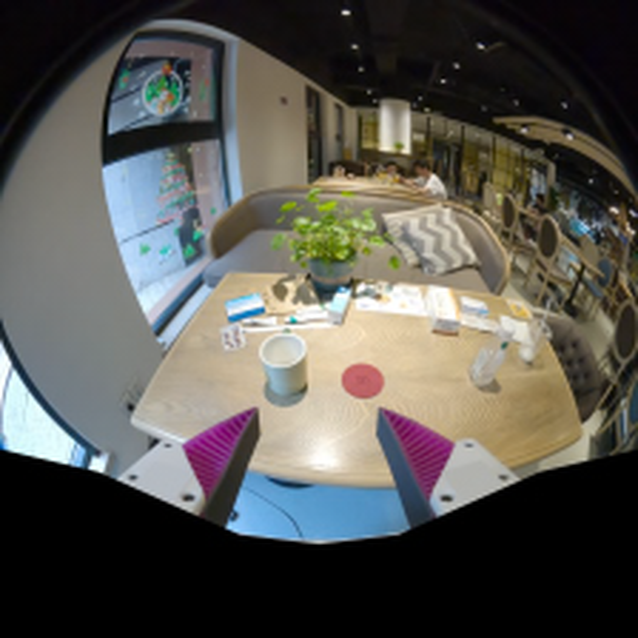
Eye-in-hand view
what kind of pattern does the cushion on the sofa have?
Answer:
grey and white zigzags
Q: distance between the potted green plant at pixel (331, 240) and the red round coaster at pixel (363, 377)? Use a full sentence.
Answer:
The distance of the potted green plant at pixel (331, 240) from the red round coaster at pixel (363, 377) is about 0.35 metres.
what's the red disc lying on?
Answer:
the wooden table
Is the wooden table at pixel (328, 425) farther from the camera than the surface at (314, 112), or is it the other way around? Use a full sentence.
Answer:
Between the wooden table at pixel (328, 425) and the surface at (314, 112), the object deeper in the scene is the surface at (314, 112).
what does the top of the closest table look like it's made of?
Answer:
light wood
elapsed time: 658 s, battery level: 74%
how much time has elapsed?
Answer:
658 s
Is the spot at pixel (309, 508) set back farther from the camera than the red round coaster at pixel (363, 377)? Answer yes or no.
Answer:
Yes
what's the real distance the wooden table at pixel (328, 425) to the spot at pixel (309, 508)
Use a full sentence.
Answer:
The distance from the wooden table at pixel (328, 425) to the spot at pixel (309, 508) is 0.73 metres.
